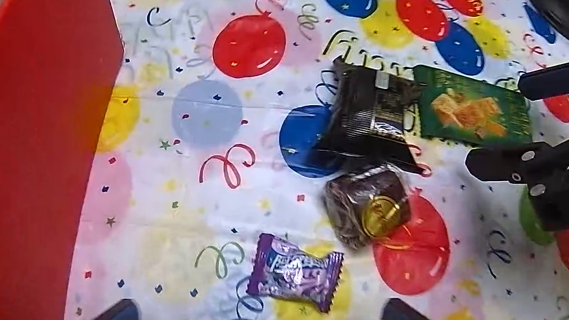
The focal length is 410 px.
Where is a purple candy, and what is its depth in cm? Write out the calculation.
Location: (293, 273)
Edges: (252, 263), (338, 283)
Size in the image = √((338 − 252)² + (283 − 263)²) = 88 px
Actual size ≈ 4.1 cm
Depth = focal length × actual size / size in the image = 410 × 4.1 / 88 = 19.1 cm
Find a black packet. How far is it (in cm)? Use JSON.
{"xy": [374, 116], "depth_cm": 19.0}
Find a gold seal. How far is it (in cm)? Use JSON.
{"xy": [371, 210], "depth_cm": 17.8}
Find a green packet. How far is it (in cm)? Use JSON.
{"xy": [472, 106], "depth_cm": 22.1}
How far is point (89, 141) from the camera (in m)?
0.192
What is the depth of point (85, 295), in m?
0.177
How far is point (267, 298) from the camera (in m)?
0.184
